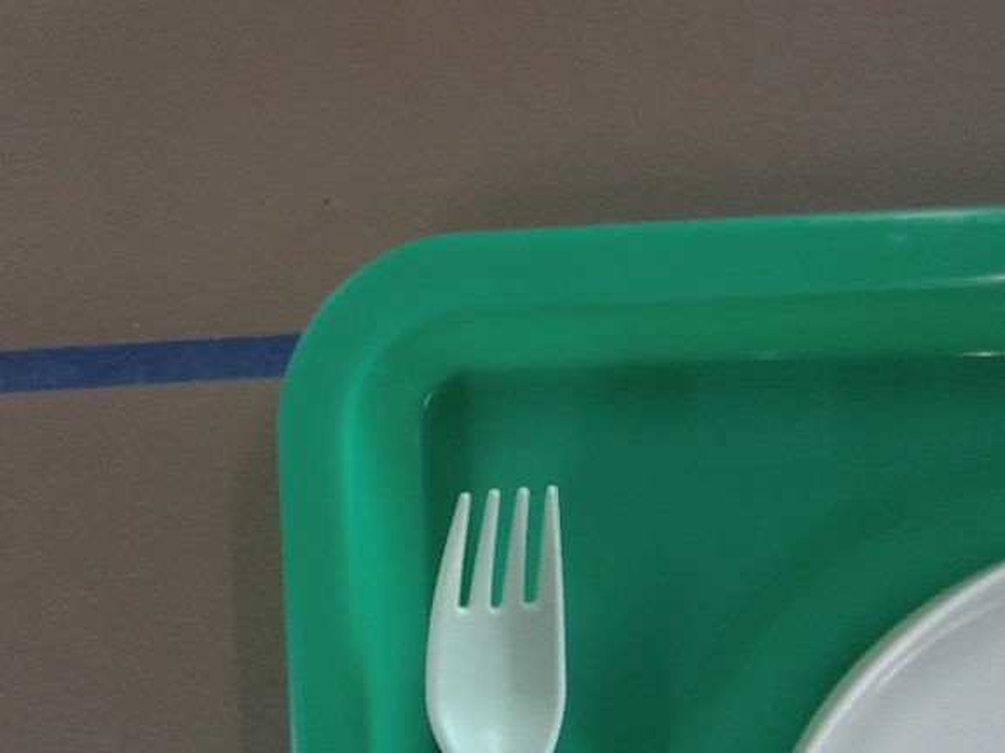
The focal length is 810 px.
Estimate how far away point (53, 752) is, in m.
0.194
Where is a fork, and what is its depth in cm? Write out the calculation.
Position in the image: (494, 684)
Endpoints: (426, 661), (564, 661)
Size in pixels = 564 − 426 = 138 px
Physical size ≈ 2.6 cm
Depth = focal length × physical size ÷ size in pixels = 810 × 2.6 ÷ 138 = 15.3 cm
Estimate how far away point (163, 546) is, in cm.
19.0
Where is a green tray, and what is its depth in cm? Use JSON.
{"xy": [758, 405], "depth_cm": 17.6}
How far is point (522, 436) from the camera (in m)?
0.179
